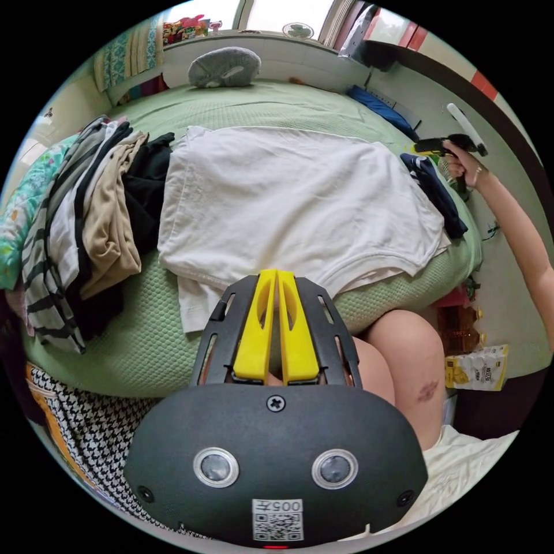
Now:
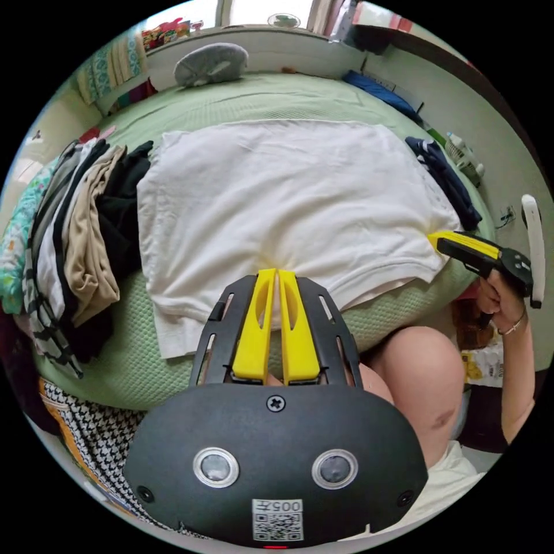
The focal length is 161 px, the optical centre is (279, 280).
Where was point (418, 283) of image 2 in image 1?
[406, 276]
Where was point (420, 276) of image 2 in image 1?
[406, 270]
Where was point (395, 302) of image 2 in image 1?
[388, 290]
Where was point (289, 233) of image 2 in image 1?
[297, 225]
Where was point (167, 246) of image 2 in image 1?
[189, 226]
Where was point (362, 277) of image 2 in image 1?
[356, 265]
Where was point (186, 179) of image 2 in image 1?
[209, 171]
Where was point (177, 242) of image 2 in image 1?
[199, 224]
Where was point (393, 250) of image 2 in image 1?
[383, 246]
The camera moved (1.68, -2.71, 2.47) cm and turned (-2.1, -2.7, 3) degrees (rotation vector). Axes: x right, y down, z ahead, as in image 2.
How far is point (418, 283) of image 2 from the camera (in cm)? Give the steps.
In image 1: (406, 276)
Lens distortion: too large to triangulate
Depth by eye ~ 16.8 cm
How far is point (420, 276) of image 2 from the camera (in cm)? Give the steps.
In image 1: (406, 270)
Lens distortion: too large to triangulate
Depth by eye ~ 16.3 cm
